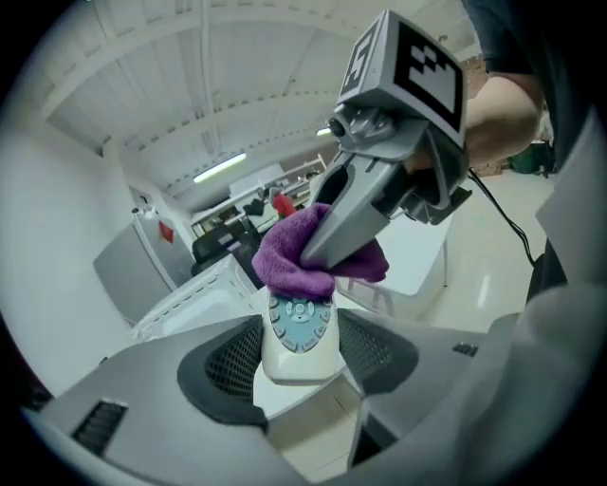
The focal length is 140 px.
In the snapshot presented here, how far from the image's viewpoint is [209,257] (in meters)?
0.935

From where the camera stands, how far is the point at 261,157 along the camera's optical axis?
148.15 inches

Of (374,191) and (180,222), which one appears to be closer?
(374,191)

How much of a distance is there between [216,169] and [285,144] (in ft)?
7.896

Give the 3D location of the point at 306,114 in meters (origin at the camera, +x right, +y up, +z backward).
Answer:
(0.118, 3.224, -2.943)

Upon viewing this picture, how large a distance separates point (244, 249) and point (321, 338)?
1.062 meters

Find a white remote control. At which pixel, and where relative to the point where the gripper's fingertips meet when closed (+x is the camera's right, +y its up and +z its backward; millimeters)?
[300,337], offset (-9, -16, 17)

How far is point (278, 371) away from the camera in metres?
0.079

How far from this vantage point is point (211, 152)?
2.546 m

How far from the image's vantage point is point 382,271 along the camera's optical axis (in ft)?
0.395

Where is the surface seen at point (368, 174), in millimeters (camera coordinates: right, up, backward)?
(41, 41, -79)

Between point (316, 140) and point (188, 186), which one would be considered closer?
point (188, 186)

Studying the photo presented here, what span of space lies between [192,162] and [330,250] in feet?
12.262

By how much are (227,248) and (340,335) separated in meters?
1.092

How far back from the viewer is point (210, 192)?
3.440 metres

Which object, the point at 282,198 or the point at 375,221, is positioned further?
the point at 282,198

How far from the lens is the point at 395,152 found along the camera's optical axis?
6.1cm

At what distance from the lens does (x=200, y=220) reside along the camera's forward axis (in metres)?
2.981
